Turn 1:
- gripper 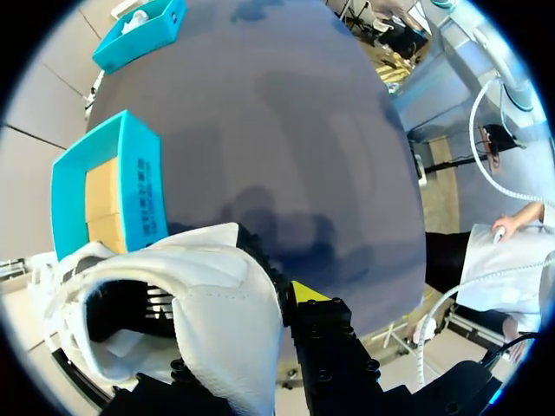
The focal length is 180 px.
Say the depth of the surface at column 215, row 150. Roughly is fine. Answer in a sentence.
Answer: The surface at column 215, row 150 sits about 35 centimetres away.
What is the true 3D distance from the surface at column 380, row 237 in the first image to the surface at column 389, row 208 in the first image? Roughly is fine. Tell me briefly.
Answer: 8 centimetres or so.
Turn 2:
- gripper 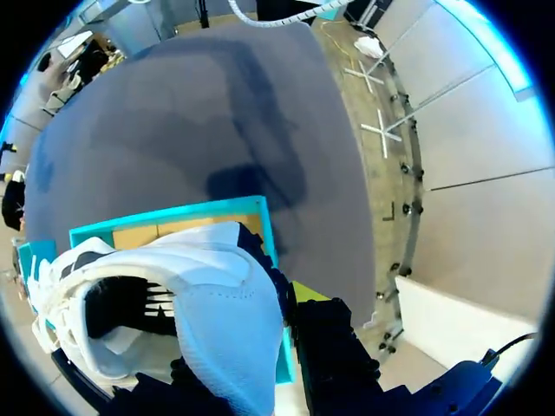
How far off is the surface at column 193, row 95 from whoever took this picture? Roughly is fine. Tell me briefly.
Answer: Maybe 34 centimetres.
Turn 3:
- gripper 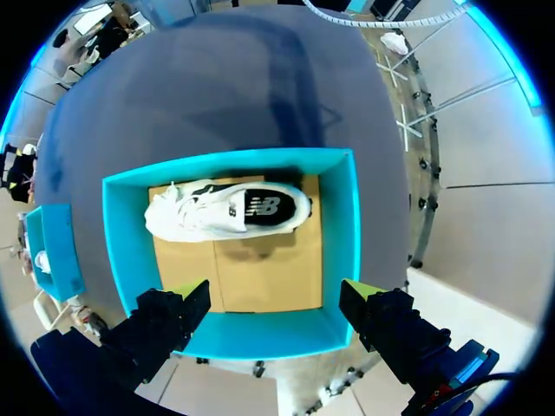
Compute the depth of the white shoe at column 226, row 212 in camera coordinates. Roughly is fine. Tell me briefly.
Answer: Around 23 centimetres.
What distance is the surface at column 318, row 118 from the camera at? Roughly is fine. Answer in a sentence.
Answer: It's roughly 34 centimetres from the lens.
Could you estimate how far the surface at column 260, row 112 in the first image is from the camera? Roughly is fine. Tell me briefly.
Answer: Maybe 36 centimetres.
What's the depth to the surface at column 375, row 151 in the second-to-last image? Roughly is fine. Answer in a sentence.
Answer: I'd estimate 121 centimetres.
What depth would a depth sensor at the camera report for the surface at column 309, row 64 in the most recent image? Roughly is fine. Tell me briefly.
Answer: About 34 centimetres.
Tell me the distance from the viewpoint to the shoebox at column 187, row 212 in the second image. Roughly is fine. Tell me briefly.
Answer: Roughly 20 centimetres from the viewpoint.
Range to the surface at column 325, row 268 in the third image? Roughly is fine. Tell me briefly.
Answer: Estimated at 33 centimetres.
